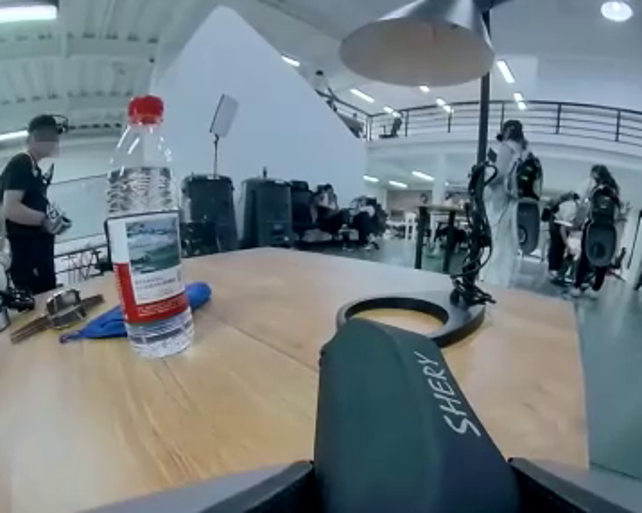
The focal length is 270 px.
I want to know how far the case located at <411, 469> is from the camera. Measure in millimeters.
62
Please compute the straight-line distance between the case located at <411, 469> and the surface at <269, 146>. Measure in millimeters.
4546
The surface at <361, 354> is it farther from camera than the surface at <269, 146>? (Y/N)
N.
What's the depth to the surface at <563, 436>? Measure in millimeters.
95
Estimate the camera's range to the surface at <399, 445>. Measure in millimeters.
72
Of the two, the surface at <508, 205> and the surface at <526, 411>, which is closest to the camera?
surface at <526, 411>
Say the depth of the surface at <314, 97>. Measure in millimeters.
4788
